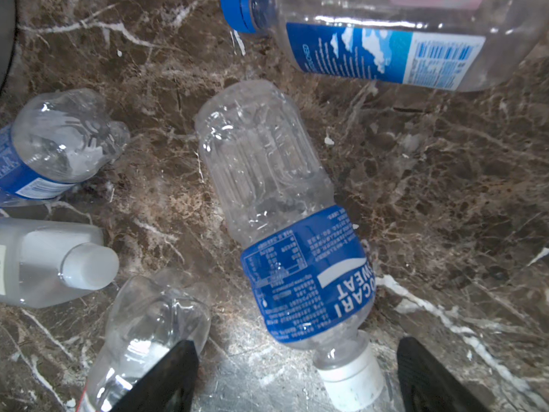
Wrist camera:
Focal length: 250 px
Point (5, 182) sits 208 mm from the camera.
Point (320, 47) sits 131 mm from the camera.
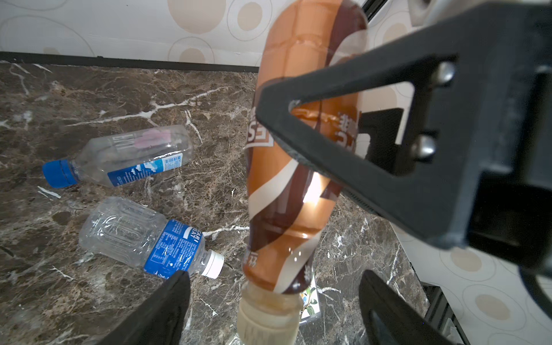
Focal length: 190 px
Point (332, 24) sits 88 mm from the camera.
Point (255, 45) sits 487 mm from the camera.
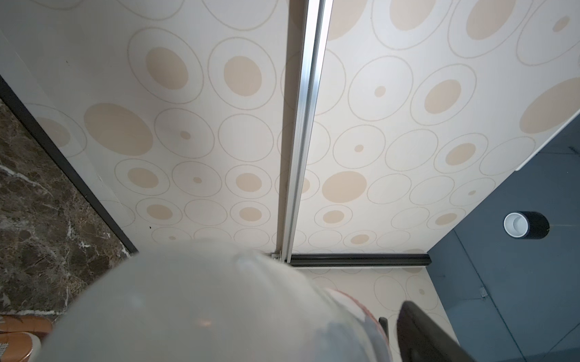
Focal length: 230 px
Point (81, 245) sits 456 mm from the camera.
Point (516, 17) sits 309 mm from the camera.
